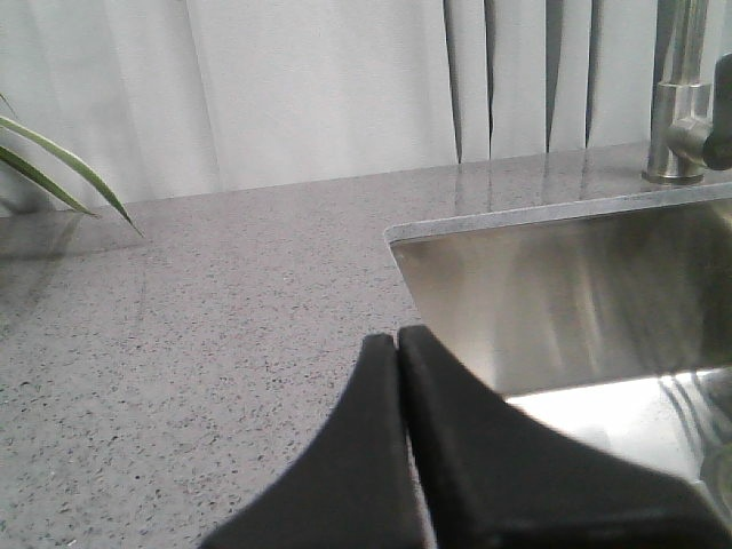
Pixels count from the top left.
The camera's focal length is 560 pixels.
Work out whether the spot at pixel 514,273 or the spot at pixel 540,78 is the more distant one.
The spot at pixel 540,78 is further.
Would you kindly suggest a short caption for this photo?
Kitchen sink and speckled countertop
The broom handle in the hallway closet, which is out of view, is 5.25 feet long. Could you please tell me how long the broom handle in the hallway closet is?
5.25 feet
the depth at the white curtain at 321,80 in mm?
It's roughly 600 mm from the lens.
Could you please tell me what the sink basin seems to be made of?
The sink basin seems to be made of stainless steel.
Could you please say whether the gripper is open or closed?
The gripper appears to be closed, with its dark fingers meeting.
